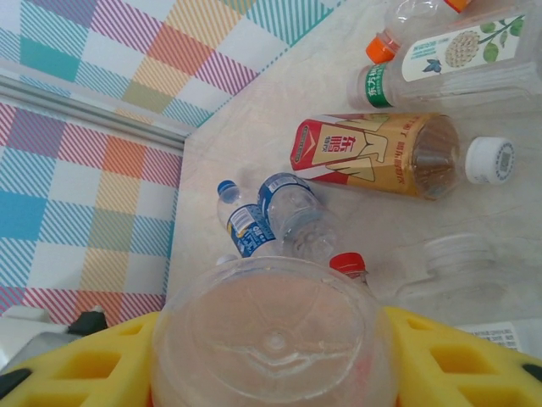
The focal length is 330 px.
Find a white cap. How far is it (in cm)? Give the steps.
Pixel: (489, 158)
Edges: (488, 183), (491, 137)
Span in the image = √((491 − 488)² + (183 − 137)²) = 46 px
Real span ≈ 2.9 cm
Distance from the camera = focal length × real span ÷ span in the image = 330 × 2.9 ÷ 46 = 20.8 cm
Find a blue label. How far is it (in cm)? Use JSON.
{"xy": [249, 231], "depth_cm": 38.9}
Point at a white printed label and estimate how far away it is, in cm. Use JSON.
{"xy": [477, 46], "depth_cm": 21.0}
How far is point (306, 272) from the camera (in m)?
0.088
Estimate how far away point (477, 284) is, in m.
0.236
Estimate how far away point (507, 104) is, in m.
0.227
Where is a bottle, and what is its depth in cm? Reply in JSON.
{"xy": [411, 154], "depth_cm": 23.0}
